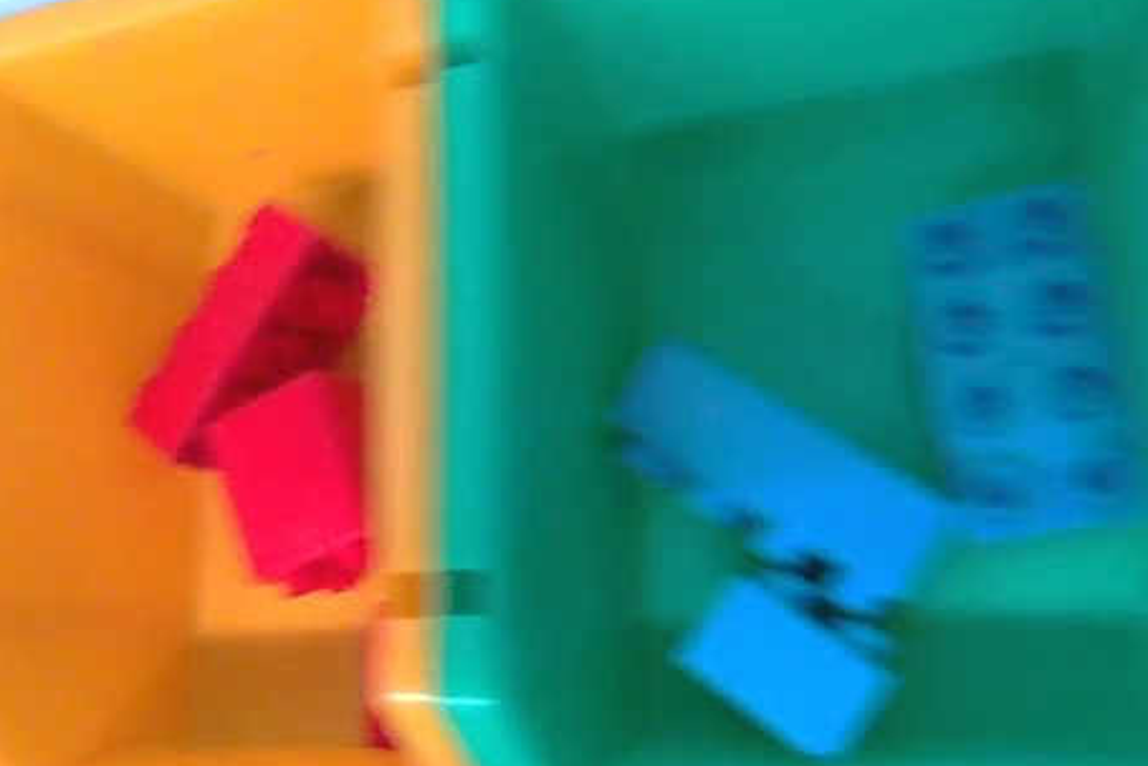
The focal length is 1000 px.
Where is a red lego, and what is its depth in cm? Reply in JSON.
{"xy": [274, 317], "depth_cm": 22.9}
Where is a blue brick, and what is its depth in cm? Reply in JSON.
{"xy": [787, 671], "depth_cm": 17.5}
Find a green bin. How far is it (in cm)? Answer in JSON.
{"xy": [729, 69], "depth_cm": 21.0}
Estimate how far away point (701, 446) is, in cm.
18.6
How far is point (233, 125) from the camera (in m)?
0.230
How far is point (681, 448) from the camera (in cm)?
18.7
